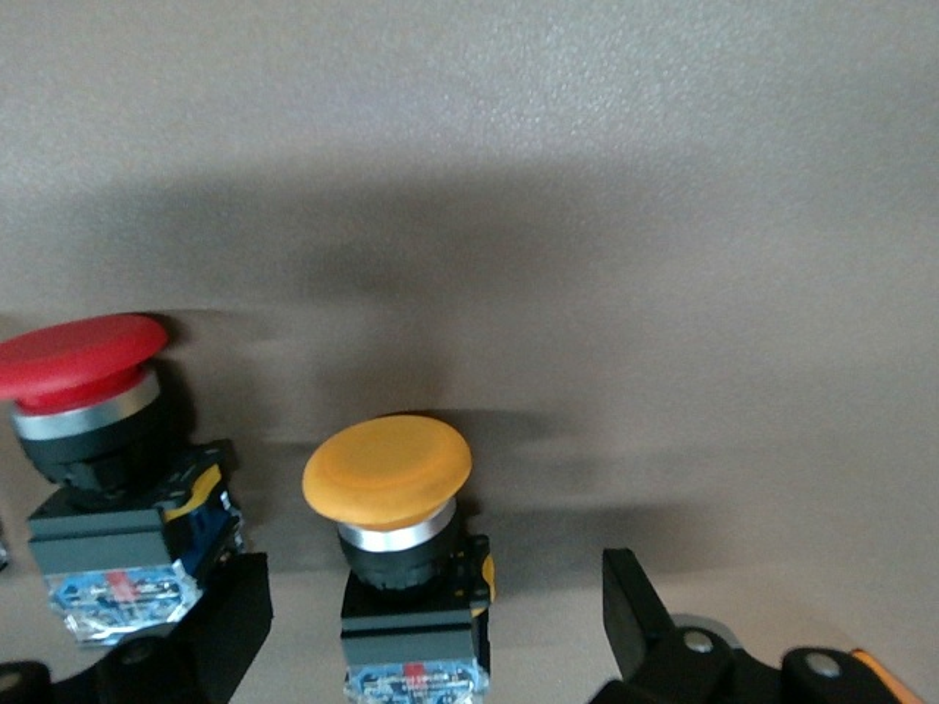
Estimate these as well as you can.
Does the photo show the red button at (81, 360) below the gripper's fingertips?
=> no
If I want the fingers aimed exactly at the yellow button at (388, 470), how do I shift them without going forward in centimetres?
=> left 0.9, up 3.7
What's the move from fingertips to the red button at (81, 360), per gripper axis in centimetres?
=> left 7.5, up 6.3, back 3.3
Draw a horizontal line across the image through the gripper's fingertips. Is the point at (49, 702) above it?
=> no
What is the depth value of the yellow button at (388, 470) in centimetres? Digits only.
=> 13.1
